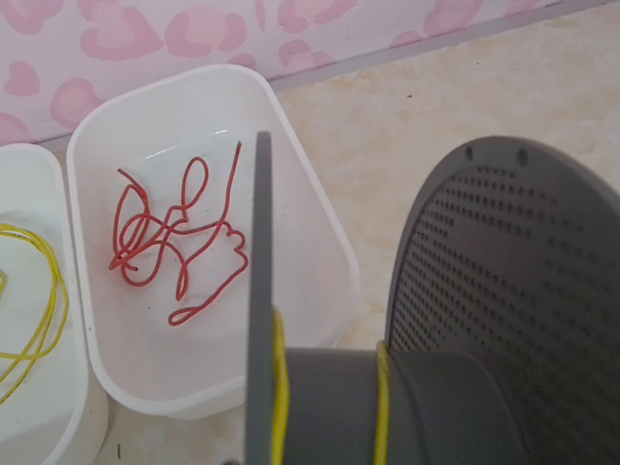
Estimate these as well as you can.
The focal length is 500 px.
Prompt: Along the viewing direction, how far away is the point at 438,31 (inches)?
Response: Approx. 20.5 inches.

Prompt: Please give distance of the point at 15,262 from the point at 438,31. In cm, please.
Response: Approx. 45.1 centimeters.

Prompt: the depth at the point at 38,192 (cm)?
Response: Approx. 38.5 centimeters.

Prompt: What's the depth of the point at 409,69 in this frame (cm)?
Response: Approx. 47.5 centimeters.

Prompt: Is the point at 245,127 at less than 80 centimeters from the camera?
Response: Yes.

